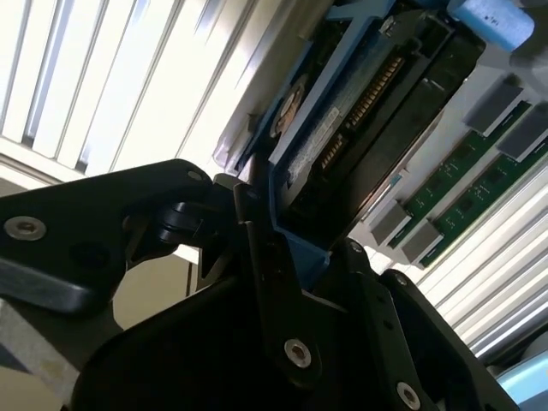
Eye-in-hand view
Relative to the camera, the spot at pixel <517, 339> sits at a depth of 38.1 centimeters.
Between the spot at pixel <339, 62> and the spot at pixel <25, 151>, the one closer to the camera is the spot at pixel <339, 62>.
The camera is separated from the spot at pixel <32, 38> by 22.0 centimeters.
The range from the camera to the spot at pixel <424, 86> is 8.9 centimeters.
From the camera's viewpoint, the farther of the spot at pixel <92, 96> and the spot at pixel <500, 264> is the spot at pixel <500, 264>.
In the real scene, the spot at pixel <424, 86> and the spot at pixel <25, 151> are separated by 28.7 centimeters, point to point.
